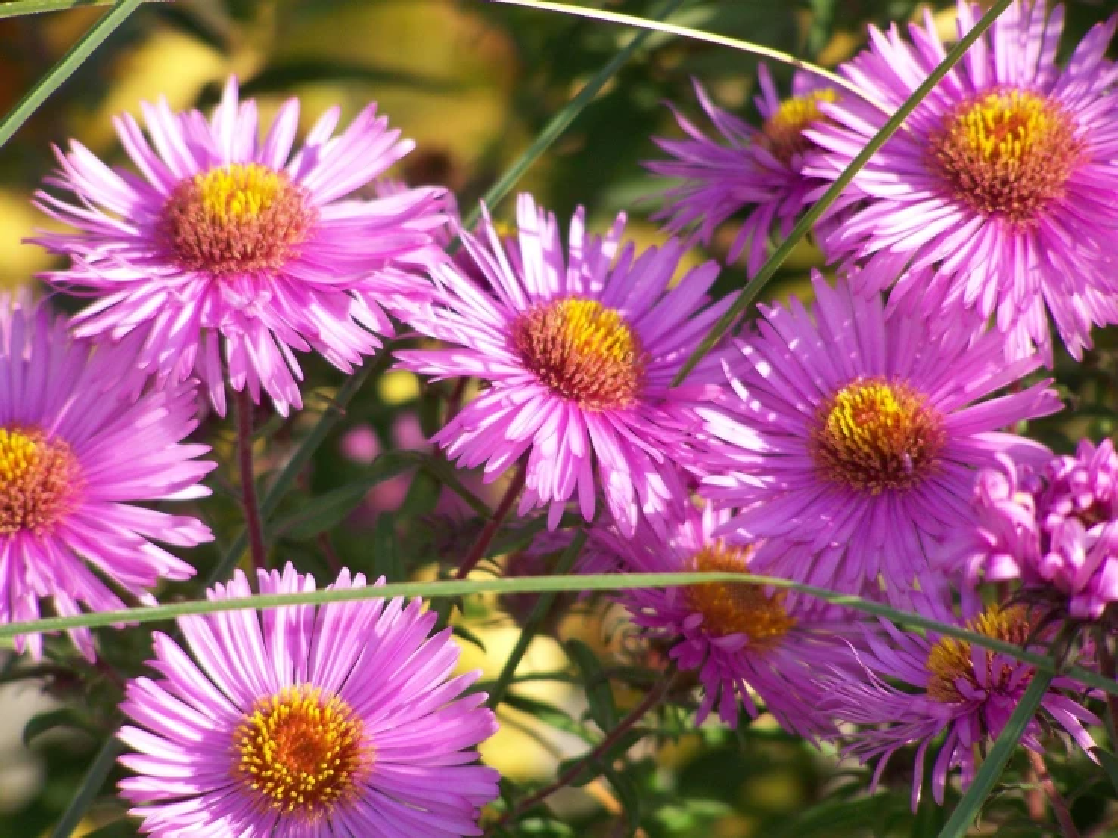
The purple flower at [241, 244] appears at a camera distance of 8 inches.
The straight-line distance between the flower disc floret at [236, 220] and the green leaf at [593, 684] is 2 inches.
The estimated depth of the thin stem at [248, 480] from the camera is 8 inches.
